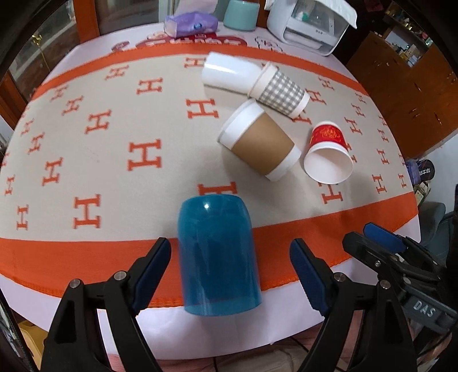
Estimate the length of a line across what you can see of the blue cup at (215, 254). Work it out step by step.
True size ≈ 6.6 cm
Edges: (179, 258), (255, 251)
Size in the image = √((255 - 179)² + (258 - 251)²) = 76 px
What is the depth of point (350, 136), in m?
0.30
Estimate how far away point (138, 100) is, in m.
0.23
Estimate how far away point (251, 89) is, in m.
0.23
